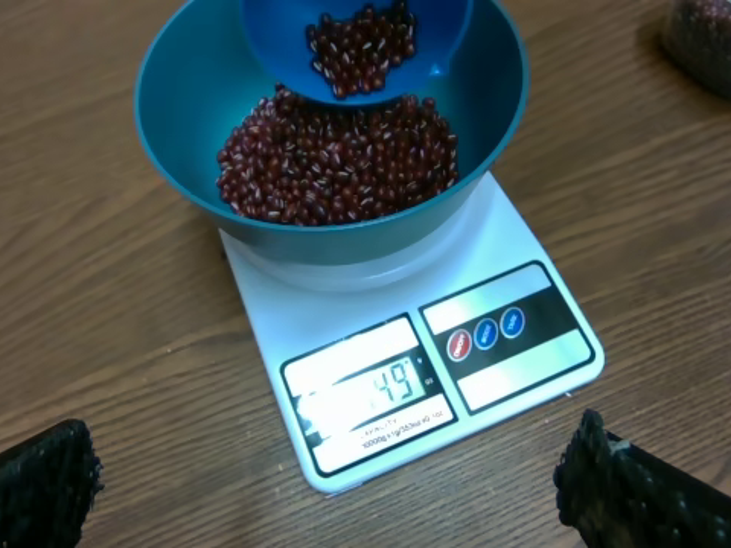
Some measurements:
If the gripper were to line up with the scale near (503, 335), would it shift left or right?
right
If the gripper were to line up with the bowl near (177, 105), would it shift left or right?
left
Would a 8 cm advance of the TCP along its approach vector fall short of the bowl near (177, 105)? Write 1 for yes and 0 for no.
1
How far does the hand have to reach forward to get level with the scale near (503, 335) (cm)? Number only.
12.9
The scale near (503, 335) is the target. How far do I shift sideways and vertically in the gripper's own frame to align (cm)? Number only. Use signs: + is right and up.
(7.9, -5.8)
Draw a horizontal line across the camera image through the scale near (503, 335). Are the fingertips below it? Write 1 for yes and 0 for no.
1
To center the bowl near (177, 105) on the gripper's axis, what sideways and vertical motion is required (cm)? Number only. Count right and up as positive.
(-7.8, 4.1)
